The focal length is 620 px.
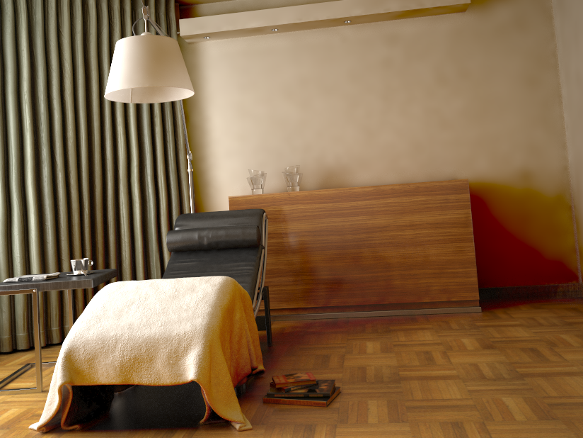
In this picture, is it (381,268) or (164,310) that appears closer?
(164,310)

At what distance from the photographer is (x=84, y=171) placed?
4269 millimetres

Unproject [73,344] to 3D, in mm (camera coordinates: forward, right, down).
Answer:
(2452, -847, 484)

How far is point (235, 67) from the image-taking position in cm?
490

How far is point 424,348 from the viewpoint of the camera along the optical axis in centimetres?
344

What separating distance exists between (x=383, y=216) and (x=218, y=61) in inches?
71.6

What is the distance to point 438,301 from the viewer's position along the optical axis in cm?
438

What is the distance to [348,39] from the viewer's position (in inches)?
189

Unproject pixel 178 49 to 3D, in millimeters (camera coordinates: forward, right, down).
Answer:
(3050, -565, -844)

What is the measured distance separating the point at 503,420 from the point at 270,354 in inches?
57.8

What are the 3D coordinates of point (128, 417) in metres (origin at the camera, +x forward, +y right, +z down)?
(2.60, -0.67, 0.80)

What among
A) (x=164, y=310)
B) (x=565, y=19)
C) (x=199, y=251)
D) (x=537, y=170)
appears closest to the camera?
(x=164, y=310)

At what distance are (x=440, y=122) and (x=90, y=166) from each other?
2601 mm

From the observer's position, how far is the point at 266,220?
406 centimetres

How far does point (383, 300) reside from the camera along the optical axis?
4390 millimetres

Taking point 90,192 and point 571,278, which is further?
point 571,278

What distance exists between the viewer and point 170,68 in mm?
2946

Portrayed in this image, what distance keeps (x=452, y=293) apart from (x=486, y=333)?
2.17 ft

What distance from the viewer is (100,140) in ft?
14.3

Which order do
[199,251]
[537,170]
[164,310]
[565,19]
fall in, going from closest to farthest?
[164,310], [199,251], [565,19], [537,170]

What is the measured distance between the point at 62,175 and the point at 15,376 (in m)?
1.38

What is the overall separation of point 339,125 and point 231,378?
9.15 feet

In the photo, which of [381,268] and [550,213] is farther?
[550,213]
